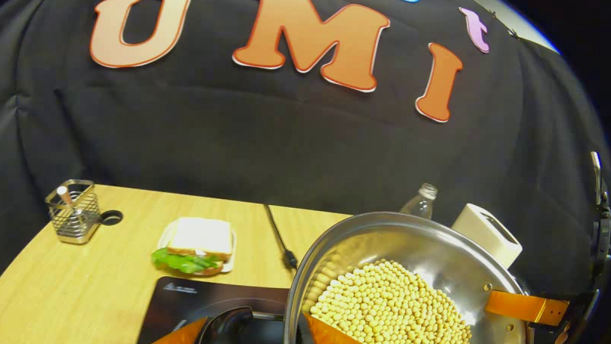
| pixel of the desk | 68,299 |
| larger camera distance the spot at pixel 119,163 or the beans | spot at pixel 119,163 |
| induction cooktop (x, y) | 189,299 |
